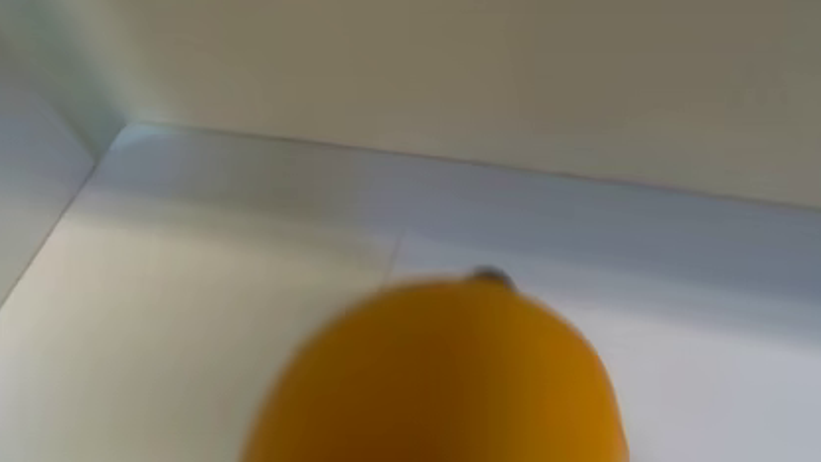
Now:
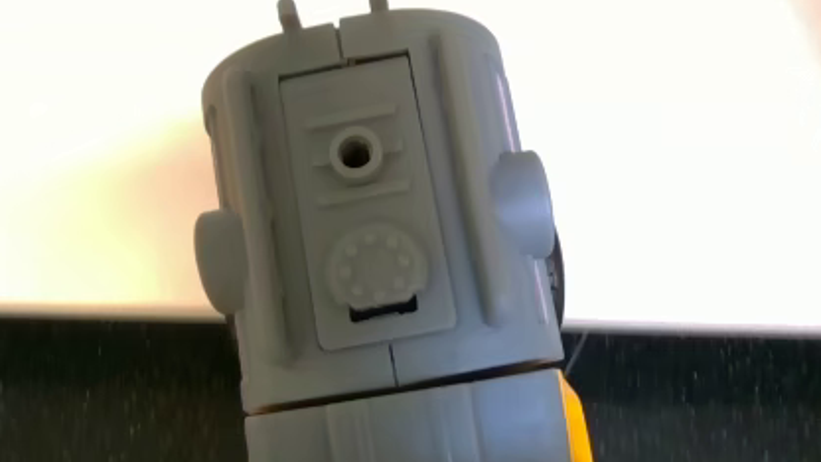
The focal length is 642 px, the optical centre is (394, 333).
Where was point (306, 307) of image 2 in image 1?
moved
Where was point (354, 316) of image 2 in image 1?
moved
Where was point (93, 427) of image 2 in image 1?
out of view
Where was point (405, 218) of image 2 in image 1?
moved
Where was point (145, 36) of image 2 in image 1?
out of view
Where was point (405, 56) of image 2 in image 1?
moved
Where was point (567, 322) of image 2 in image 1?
out of view
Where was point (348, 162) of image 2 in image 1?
moved
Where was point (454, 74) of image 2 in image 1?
moved
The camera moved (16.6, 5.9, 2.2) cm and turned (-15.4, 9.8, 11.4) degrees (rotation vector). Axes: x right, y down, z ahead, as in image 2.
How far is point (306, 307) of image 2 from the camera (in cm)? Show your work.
In image 1: it moved, so can't triangulate
Estimated depth ≈ 7.9 cm
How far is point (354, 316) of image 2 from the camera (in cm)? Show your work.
In image 1: it moved, so can't triangulate
Estimated depth ≈ 7.8 cm
